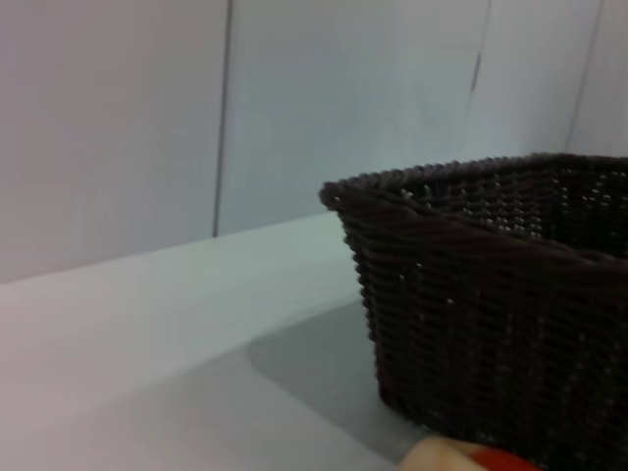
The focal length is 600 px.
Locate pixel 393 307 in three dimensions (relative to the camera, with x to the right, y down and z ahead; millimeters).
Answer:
(53, 43, 365)

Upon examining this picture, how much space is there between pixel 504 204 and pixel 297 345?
0.229 metres

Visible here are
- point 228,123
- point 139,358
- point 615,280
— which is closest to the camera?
point 615,280

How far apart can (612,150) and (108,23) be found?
984mm

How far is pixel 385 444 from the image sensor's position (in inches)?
14.78

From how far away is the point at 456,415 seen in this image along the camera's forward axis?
1.204ft

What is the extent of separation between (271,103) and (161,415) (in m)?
0.343

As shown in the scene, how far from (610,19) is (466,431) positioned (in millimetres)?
893

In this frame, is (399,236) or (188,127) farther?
(188,127)

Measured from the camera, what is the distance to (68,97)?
0.468 metres

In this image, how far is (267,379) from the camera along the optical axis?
42.0 cm

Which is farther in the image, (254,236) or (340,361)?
(254,236)

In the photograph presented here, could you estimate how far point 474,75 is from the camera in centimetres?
82.2

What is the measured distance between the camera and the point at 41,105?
0.456m

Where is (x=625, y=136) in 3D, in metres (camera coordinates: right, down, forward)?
(0.598, -0.191, 1.136)

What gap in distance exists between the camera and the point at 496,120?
90.3 centimetres

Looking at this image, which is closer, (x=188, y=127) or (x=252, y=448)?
(x=252, y=448)

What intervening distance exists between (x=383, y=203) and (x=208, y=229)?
0.307 metres

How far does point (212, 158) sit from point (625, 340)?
40.1cm

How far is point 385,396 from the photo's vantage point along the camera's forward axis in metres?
0.405

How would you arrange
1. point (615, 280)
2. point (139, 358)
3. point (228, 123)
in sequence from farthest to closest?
point (228, 123), point (139, 358), point (615, 280)

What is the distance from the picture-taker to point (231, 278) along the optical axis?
553 millimetres

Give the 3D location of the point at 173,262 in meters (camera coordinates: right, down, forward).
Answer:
(-0.127, 0.023, 0.566)
